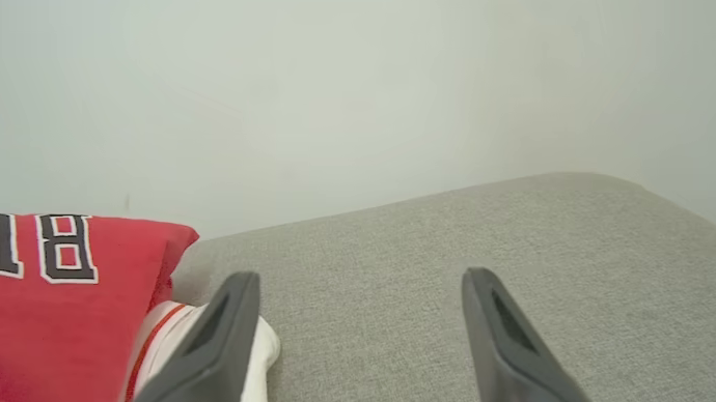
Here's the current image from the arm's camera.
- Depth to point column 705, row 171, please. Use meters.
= 0.666
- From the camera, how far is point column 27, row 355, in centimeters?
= 18.6
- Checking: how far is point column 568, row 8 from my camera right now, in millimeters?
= 577
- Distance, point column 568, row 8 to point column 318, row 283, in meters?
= 0.437
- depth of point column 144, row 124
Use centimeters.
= 55.8
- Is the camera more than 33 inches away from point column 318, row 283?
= no
